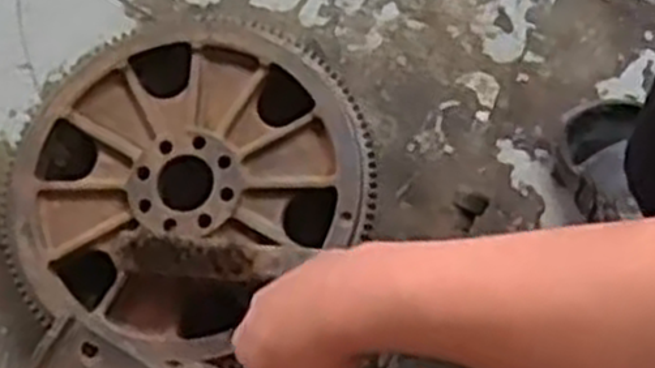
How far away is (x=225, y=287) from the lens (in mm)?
839

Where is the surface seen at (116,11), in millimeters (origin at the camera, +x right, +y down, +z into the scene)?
(-197, -163, 957)

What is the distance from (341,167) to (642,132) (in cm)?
25.9

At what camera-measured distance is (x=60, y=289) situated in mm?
862

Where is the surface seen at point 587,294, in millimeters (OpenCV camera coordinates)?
(117, 49, 453)

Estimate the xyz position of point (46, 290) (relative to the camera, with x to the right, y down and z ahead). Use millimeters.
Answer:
(-231, 87, 856)

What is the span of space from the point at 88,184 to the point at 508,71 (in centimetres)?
38.2

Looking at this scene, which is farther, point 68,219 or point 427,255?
point 68,219

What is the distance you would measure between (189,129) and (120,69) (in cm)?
8.7

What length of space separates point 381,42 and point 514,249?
1.538 feet

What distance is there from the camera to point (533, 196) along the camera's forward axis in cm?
87.5

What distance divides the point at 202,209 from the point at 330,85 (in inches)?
6.00

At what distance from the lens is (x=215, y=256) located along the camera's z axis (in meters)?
0.813

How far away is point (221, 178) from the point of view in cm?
86.4

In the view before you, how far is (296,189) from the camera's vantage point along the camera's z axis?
862 mm

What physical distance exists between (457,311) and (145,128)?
0.465 meters

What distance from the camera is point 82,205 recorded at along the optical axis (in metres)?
0.872

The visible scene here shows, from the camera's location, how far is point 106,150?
88.8cm

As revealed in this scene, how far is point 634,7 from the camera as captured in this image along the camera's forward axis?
0.901 metres
